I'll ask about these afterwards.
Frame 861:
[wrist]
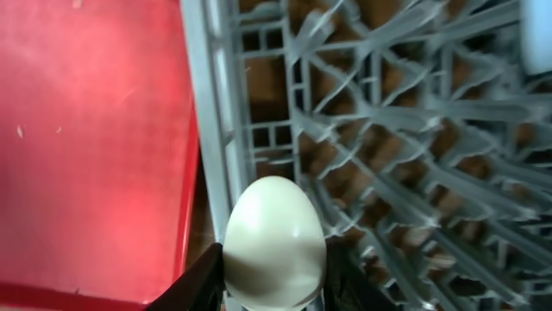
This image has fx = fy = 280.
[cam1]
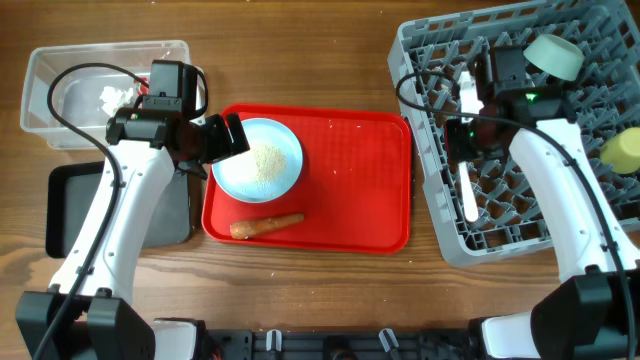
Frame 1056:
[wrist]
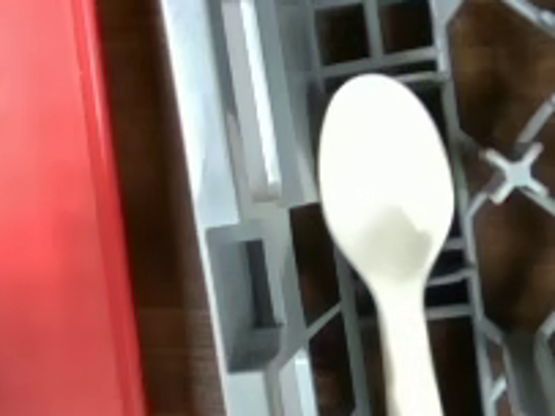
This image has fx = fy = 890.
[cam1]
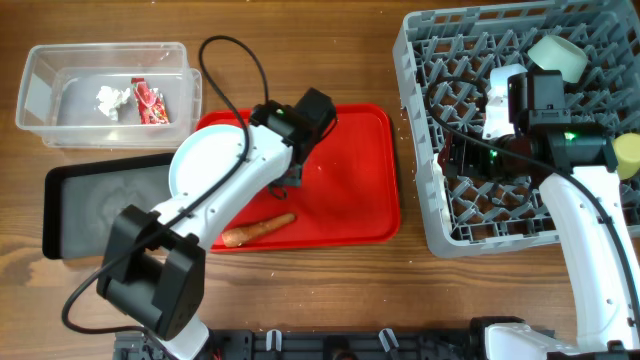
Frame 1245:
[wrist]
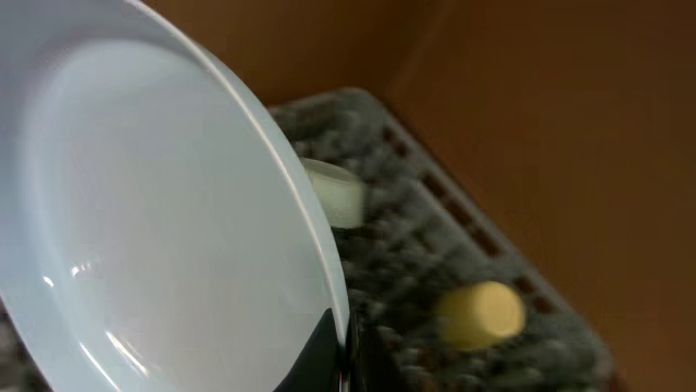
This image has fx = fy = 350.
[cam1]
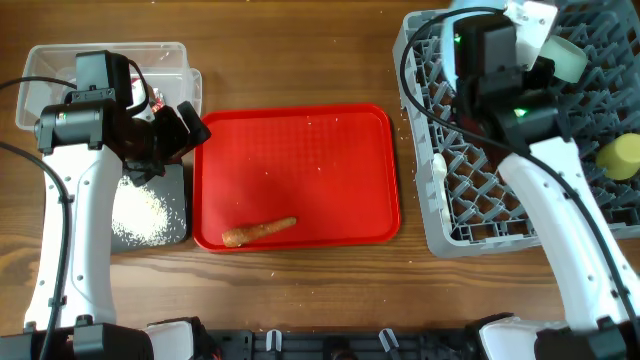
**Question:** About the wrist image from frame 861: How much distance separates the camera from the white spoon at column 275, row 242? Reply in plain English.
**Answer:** Approximately 3.5 in.

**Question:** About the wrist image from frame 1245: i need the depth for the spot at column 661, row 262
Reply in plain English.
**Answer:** Somewhere near 16.4 in.

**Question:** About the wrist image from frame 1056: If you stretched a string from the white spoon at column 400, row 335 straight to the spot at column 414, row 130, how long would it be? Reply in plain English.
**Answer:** My estimate is 2.1 in.

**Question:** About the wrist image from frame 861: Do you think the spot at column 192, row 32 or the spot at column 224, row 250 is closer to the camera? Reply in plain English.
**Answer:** The spot at column 224, row 250 is closer.

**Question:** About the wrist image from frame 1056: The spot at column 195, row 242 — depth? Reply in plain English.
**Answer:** The camera is 11.0 in from the spot at column 195, row 242.

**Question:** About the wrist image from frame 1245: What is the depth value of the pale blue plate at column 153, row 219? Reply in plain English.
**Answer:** It's about 5.6 in away.

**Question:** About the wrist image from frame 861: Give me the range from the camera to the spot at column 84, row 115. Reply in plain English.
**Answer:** 8.9 in.

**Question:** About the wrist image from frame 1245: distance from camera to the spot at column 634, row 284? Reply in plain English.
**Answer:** Roughly 17.4 in.

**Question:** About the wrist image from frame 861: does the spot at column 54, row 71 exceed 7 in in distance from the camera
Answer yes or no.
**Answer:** yes

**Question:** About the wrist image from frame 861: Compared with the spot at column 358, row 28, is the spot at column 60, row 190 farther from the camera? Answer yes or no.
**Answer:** yes

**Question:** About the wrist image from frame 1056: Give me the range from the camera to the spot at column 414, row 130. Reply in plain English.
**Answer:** Depth: 8.6 in.

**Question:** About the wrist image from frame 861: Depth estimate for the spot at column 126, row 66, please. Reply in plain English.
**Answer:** 8.6 in.

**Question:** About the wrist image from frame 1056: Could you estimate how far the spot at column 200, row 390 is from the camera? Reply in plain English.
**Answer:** 11.1 in, roughly.

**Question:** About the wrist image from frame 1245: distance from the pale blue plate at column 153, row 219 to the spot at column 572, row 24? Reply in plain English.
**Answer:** I'd say 18.5 in.

